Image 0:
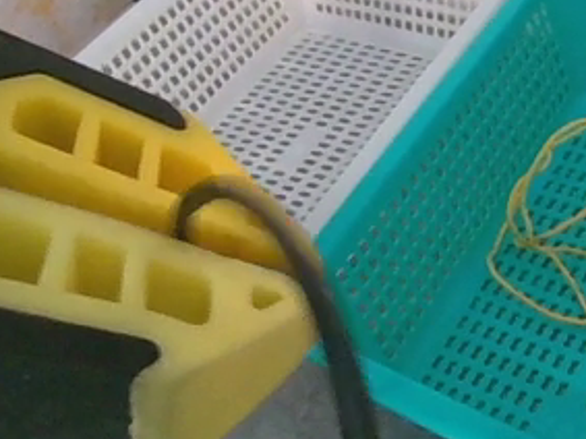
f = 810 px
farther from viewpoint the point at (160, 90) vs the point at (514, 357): the point at (160, 90)
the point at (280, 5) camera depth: 710 millimeters
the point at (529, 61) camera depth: 523 millimeters
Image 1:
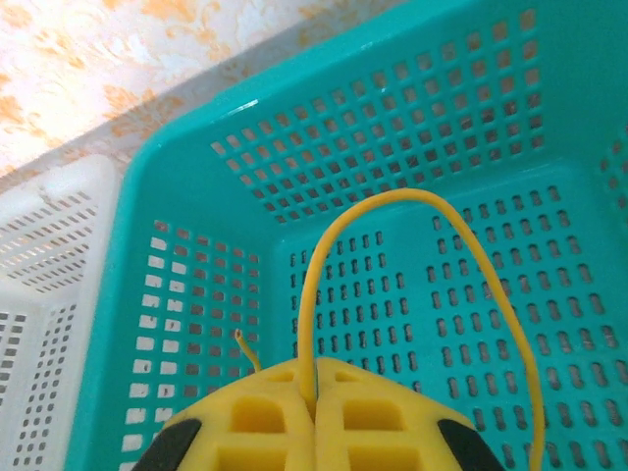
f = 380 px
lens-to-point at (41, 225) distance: 286 millimeters
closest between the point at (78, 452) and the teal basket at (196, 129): the point at (78, 452)
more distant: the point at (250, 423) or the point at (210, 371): the point at (210, 371)
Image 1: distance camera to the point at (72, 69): 212 millimeters
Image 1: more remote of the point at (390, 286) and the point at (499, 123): the point at (390, 286)
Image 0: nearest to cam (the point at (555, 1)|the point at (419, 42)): the point at (555, 1)
